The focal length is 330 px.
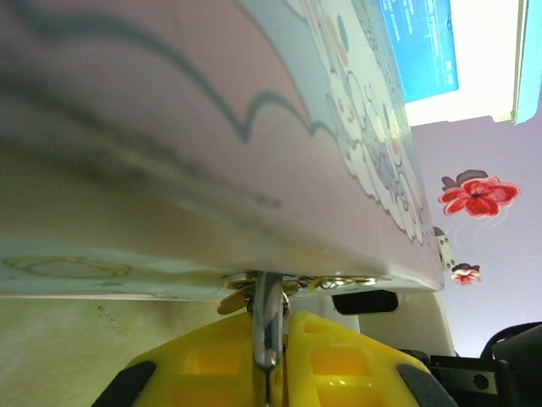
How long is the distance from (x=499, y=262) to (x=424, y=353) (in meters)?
0.50

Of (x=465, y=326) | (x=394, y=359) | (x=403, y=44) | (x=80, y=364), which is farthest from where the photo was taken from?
(x=465, y=326)

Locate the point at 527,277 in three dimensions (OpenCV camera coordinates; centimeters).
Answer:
(41.4, 12.0, 53.2)

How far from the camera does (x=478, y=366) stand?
0.15 meters

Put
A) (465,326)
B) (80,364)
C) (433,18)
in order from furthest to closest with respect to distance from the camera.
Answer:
1. (465,326)
2. (433,18)
3. (80,364)

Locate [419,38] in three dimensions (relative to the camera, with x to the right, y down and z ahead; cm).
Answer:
(13.6, -15.0, 30.1)

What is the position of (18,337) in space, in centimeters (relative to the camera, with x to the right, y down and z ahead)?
(-5.9, 3.1, 7.7)

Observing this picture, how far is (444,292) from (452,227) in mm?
117

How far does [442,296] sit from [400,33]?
1.535 ft

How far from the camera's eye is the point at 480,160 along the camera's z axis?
595 mm

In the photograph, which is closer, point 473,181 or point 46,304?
point 46,304

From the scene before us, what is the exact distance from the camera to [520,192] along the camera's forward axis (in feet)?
1.83

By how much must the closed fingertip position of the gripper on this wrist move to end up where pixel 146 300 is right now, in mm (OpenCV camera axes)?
(-41, 1, 10)

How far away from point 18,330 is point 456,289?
64.2 centimetres

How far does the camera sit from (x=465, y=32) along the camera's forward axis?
28.7 centimetres

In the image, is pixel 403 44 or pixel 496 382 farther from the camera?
pixel 403 44

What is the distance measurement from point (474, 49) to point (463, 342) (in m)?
0.48

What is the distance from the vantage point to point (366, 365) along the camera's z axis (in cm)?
6.4

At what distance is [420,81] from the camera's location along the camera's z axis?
342mm

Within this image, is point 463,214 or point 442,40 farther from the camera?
point 463,214

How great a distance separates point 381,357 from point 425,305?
0.13m

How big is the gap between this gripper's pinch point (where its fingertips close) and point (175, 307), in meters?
0.04

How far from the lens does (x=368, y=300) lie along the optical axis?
191mm

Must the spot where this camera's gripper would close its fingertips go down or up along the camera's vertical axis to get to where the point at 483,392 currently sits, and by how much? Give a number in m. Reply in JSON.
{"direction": "down", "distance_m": 0.054}

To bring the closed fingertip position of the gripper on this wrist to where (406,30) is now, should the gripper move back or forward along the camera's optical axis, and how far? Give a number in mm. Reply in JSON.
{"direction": "forward", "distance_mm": 201}

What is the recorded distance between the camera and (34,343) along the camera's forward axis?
7.9 centimetres

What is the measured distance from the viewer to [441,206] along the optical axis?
61.3 cm
